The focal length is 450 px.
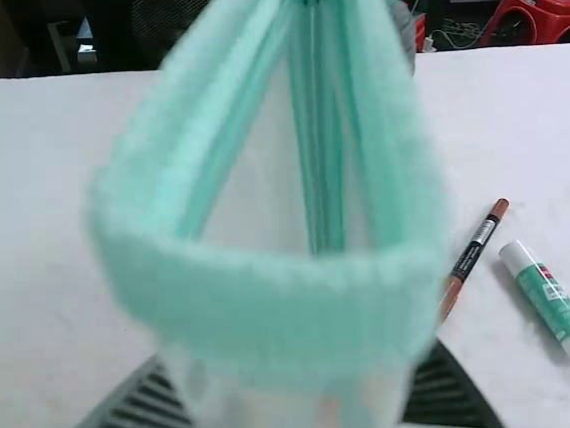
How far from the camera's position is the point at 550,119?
0.420m

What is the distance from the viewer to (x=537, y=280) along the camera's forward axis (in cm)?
27.5

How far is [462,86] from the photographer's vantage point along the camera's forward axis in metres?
0.455

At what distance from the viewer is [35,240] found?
0.305 m

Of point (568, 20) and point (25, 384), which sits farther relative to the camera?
point (568, 20)

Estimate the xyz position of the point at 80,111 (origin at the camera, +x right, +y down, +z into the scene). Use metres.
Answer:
(-0.182, -0.092, 0.408)

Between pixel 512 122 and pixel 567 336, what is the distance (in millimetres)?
227

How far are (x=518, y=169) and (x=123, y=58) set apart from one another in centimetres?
53.0

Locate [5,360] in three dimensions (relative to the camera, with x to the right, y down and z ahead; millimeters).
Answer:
(-152, 79, 247)

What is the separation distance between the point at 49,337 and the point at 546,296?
0.289 m

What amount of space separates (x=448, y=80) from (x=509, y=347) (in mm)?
294

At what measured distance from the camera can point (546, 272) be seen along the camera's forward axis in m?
0.279

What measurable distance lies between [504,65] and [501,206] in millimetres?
232

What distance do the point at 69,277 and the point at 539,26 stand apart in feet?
4.611

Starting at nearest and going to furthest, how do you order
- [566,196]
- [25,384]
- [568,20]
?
[25,384] → [566,196] → [568,20]

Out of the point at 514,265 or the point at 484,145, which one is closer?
the point at 514,265

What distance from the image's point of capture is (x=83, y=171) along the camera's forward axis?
0.354 m

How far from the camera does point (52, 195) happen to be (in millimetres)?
336

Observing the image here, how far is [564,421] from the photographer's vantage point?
23.2 centimetres

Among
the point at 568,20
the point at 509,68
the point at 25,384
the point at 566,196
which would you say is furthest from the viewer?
the point at 568,20

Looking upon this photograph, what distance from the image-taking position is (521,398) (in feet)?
0.788

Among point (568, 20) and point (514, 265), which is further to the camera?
point (568, 20)

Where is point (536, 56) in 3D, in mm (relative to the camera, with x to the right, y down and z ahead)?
(277, -173, 502)
